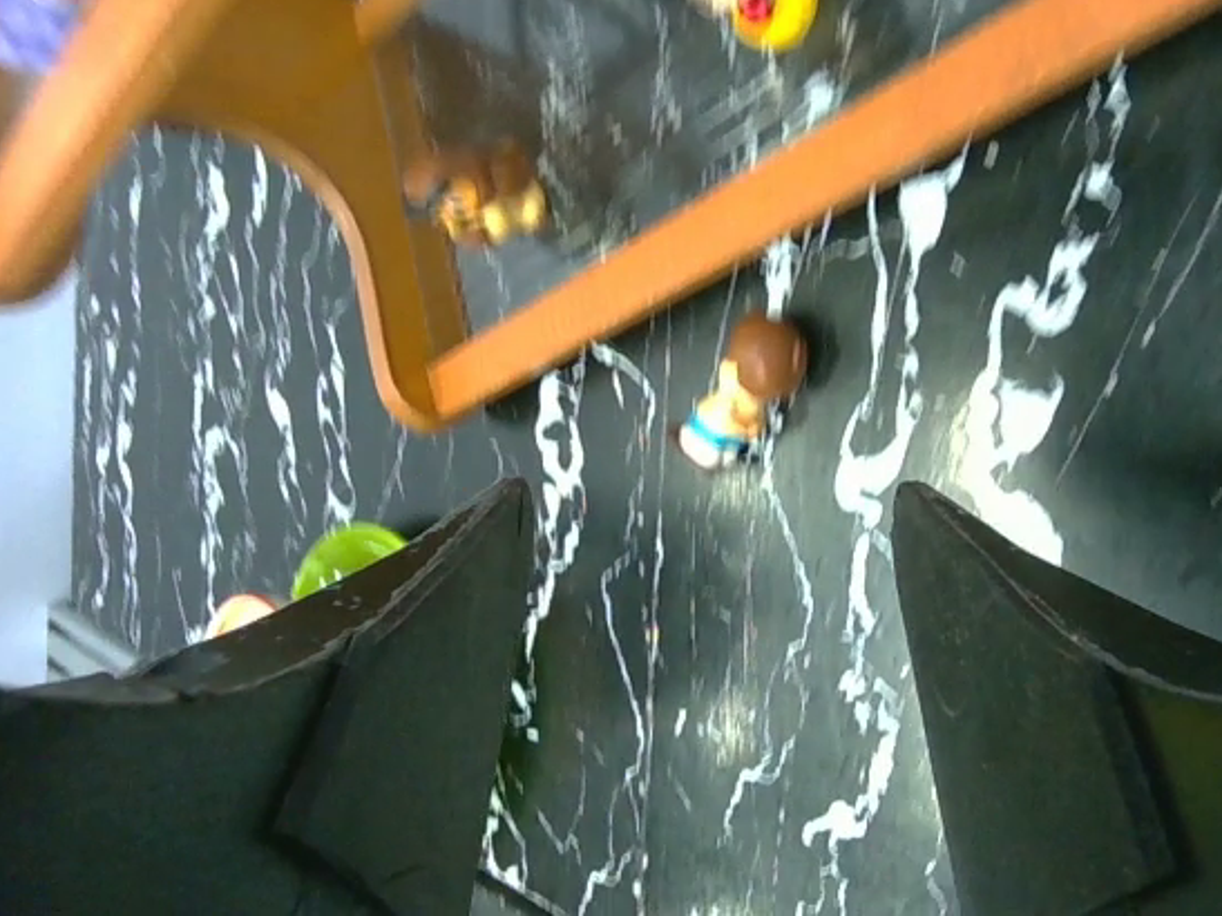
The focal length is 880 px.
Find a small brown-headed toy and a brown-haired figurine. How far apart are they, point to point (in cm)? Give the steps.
Small brown-headed toy: at (481, 195), depth ≈ 27.0 cm
Brown-haired figurine: at (765, 358), depth ≈ 24.3 cm
Offset in the image plane ≈ 10.0 cm
Depth offset = 27.0 − 24.3 = 2.7 cm
Distance = √(offset in the image plane² + depth offset²) = √(10.0² + 2.7²) = 10.4 cm
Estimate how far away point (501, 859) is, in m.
0.345
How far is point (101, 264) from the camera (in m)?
0.615
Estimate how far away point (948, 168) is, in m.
0.231
